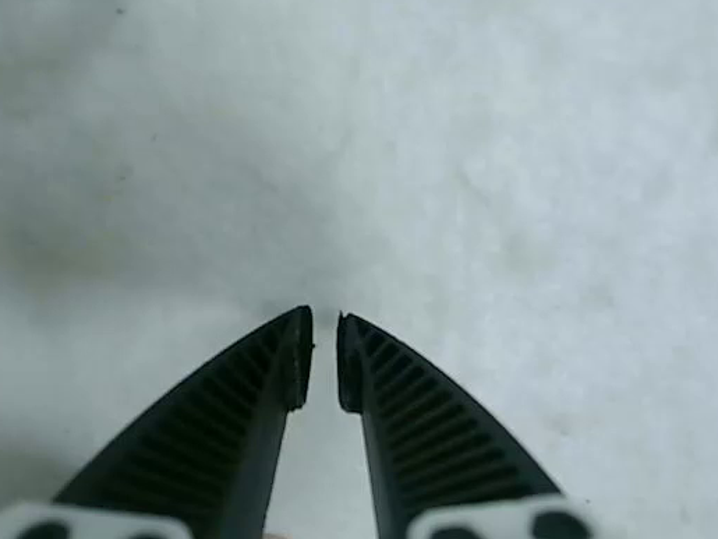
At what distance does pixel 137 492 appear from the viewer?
0.084 m

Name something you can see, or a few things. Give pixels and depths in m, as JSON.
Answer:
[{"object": "tabletop", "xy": [519, 123], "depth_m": 0.121}]

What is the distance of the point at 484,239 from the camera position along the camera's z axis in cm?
13.2

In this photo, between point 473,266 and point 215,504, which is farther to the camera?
point 473,266

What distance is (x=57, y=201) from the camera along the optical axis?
0.129 metres

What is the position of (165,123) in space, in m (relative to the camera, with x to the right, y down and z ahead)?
(-0.038, -0.029, 0.122)

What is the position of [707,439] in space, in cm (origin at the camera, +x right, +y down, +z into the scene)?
(8.4, 4.1, 15.4)

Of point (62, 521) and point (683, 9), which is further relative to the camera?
point (683, 9)

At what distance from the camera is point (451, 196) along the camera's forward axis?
0.418 ft

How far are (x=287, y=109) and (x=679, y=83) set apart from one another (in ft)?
0.242

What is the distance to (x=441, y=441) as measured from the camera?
0.094m

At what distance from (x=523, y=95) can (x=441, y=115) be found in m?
0.016

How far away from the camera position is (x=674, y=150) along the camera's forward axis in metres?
0.123

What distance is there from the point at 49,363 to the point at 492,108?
0.114m

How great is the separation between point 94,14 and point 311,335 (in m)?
0.074

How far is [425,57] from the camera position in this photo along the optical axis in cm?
11.6

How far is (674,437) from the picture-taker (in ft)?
0.505

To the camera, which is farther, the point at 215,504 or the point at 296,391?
the point at 296,391
